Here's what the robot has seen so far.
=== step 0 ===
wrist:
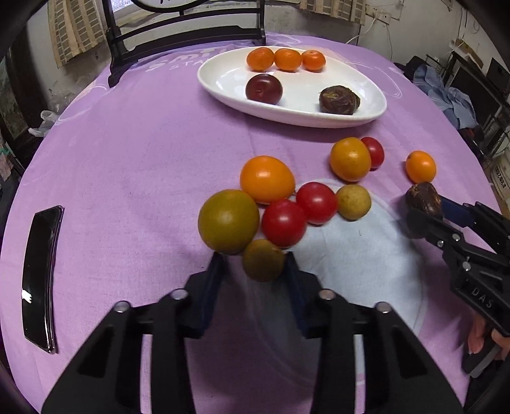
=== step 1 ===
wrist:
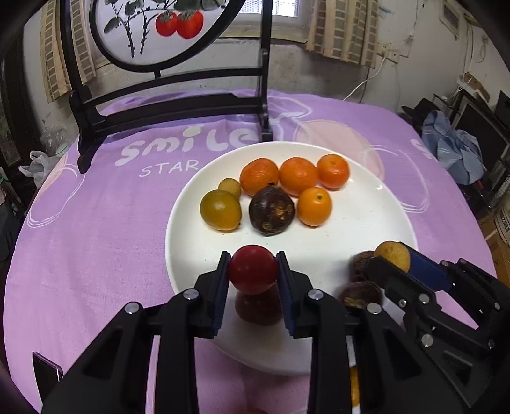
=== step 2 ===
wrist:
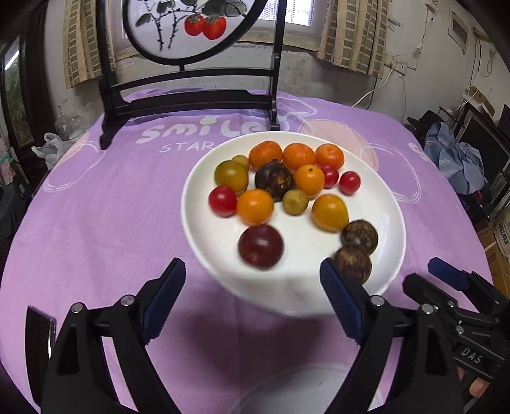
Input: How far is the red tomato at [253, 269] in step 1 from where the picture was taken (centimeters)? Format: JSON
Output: {"estimate_cm": 10.2}
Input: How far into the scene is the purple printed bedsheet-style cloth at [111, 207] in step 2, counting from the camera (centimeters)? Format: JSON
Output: {"estimate_cm": 20.7}
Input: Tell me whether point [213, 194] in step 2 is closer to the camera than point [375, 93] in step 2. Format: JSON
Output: {"estimate": true}
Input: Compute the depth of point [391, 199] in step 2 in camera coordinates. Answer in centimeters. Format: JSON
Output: {"estimate_cm": 20.8}
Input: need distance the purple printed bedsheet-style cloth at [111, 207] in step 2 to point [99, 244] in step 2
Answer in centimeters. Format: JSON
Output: {"estimate_cm": 5.5}
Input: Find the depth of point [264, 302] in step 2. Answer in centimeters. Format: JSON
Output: {"estimate_cm": 12.8}
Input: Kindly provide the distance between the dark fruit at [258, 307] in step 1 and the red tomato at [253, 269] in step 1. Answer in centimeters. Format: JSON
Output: {"estimate_cm": 3.7}
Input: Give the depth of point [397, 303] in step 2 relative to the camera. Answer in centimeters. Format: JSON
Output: {"estimate_cm": 15.4}
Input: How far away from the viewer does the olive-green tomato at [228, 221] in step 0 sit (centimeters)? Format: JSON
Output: {"estimate_cm": 10.5}
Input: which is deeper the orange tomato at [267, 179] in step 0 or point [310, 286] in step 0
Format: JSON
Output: {"estimate": "orange tomato at [267, 179] in step 0"}
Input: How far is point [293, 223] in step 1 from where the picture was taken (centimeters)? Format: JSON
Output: {"estimate_cm": 20.3}
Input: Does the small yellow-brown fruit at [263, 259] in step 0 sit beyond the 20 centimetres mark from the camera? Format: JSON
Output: {"estimate": false}
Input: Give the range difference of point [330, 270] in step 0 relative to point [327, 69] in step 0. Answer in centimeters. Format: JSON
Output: {"estimate_cm": -13.9}
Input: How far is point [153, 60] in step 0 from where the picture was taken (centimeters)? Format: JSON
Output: {"estimate_cm": 32.4}
